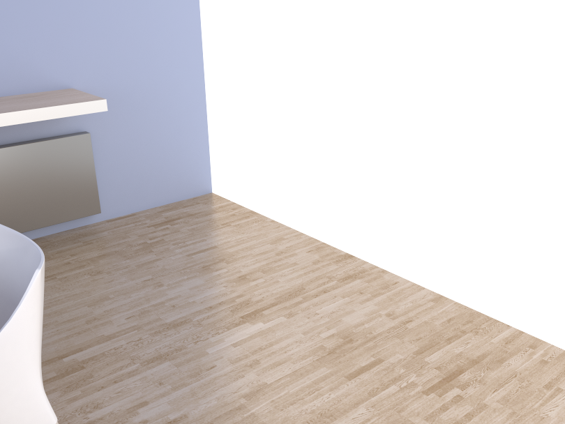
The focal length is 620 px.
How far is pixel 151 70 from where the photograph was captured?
3874 millimetres

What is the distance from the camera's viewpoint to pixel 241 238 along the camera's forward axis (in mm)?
3624

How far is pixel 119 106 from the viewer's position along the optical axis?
3.81 m

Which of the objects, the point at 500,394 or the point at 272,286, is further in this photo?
the point at 272,286

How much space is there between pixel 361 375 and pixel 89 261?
67.9 inches

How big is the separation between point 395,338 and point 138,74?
2297 mm

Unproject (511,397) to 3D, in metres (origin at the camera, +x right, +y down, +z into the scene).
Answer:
(0.83, 0.67, 2.21)

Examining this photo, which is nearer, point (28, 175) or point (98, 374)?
point (98, 374)

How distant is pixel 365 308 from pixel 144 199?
1872 mm

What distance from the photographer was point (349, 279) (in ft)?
10.2

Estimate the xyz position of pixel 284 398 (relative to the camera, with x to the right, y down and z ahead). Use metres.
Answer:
(0.01, 0.68, 2.25)

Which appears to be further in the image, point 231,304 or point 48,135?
point 48,135

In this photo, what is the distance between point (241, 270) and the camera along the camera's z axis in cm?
324

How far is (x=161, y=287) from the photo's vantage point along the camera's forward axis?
308 cm

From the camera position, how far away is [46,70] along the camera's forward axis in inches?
137

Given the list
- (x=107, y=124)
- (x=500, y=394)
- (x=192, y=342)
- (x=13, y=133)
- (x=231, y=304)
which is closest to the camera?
(x=500, y=394)

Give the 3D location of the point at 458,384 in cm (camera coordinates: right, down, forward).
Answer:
(66, 65, 229)

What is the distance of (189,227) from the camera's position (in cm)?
380

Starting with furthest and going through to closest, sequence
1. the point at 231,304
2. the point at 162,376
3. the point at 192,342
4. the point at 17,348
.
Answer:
the point at 231,304, the point at 192,342, the point at 162,376, the point at 17,348

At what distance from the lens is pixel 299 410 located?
2.18 metres

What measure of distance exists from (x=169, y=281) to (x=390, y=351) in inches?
47.7

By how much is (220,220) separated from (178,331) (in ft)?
4.26

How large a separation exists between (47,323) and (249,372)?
998mm
